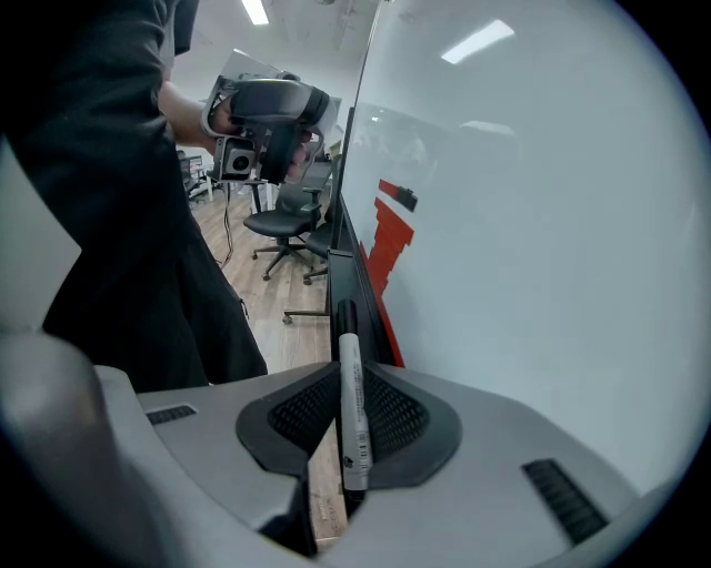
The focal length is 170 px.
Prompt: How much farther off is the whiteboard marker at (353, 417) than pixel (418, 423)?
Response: 4.0cm.

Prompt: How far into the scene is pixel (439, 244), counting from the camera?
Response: 8.8cm.

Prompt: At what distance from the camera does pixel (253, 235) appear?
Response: 180.2cm.

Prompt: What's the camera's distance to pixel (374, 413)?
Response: 8.8cm.

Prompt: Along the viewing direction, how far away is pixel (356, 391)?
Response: 10.2cm.

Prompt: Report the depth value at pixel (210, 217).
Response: 209.5cm.

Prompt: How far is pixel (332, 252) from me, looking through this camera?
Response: 24.8cm.

